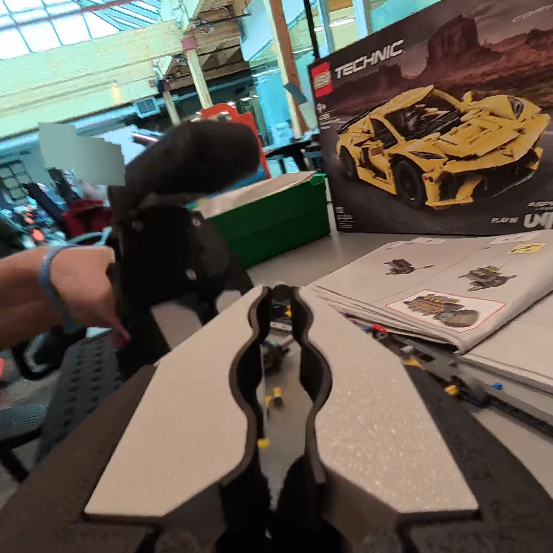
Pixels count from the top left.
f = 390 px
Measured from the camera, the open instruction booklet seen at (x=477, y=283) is 37.6 cm away.
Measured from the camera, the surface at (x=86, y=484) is 6.5 cm away.
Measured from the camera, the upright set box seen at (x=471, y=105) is 47.5 cm away.
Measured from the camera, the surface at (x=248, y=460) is 6.8 cm away.
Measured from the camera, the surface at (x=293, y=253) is 69.3 cm away.
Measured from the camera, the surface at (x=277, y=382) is 33.8 cm away.
